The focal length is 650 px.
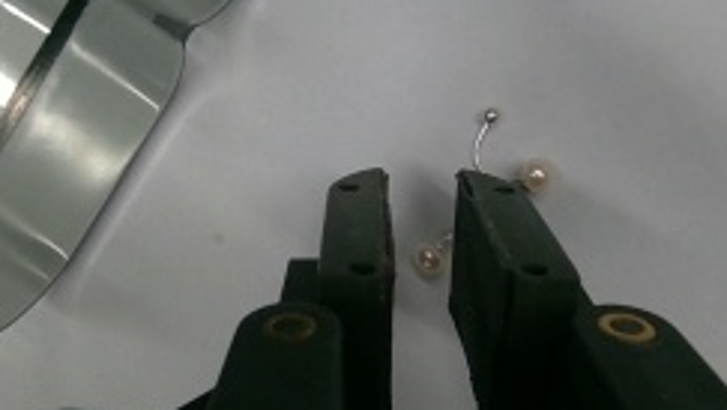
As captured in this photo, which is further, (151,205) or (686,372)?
(151,205)

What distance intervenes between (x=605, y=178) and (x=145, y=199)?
8.1 cm

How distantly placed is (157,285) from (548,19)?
8.4cm

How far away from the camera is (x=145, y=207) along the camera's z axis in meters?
0.118

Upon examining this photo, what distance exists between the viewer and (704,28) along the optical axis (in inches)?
4.26

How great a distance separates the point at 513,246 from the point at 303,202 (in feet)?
0.161

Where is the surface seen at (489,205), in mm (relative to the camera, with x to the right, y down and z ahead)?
(17, 0, 86)

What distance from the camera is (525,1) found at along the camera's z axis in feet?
0.359

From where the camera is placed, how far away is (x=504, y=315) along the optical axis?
71mm

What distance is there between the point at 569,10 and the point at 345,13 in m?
0.038

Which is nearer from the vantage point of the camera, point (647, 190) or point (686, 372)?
point (686, 372)

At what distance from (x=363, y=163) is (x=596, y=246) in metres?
0.043

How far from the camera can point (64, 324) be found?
12.1 cm

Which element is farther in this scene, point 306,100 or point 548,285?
point 306,100

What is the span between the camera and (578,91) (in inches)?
4.35

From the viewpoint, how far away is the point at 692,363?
2.41 inches

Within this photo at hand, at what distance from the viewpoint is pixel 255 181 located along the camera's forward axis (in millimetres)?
116

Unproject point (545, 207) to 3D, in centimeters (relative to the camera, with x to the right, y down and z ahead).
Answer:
(3.2, 0.1, 11.3)

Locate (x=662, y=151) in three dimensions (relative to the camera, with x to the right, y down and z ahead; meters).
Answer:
(0.051, -0.009, 0.111)

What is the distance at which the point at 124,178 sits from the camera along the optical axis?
0.384ft
